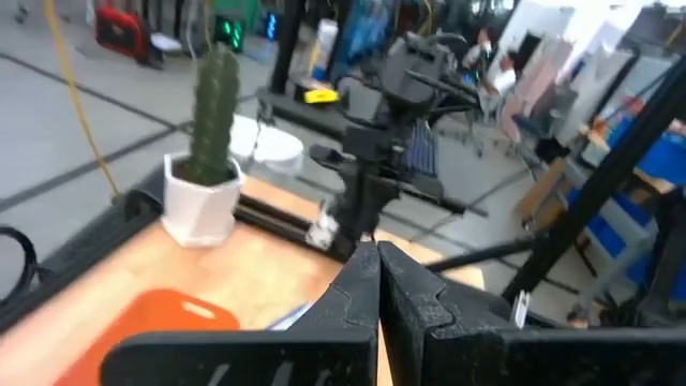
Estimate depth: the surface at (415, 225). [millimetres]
2644 millimetres.
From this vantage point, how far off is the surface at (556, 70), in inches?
183.0 inches.
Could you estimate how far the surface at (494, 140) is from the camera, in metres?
Close to 5.113 metres.
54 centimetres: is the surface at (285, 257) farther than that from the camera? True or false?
true
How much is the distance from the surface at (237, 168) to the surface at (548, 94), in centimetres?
About 541.9 centimetres apart.
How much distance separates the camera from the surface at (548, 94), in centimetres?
Maybe 489.6 centimetres.
